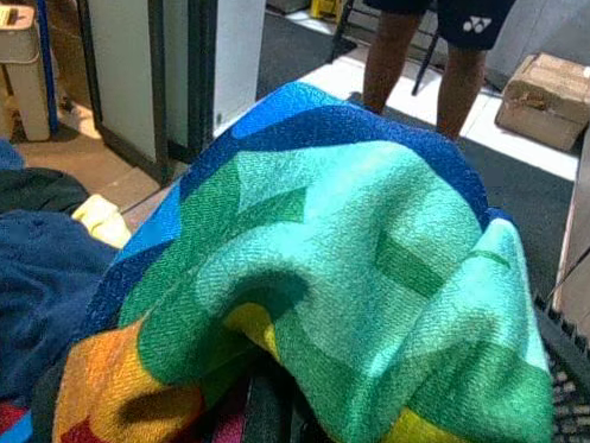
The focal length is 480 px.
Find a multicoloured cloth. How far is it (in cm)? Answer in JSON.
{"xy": [330, 240], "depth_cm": 6.4}
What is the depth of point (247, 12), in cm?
120.8
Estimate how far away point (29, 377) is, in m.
0.311
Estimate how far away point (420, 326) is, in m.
0.066
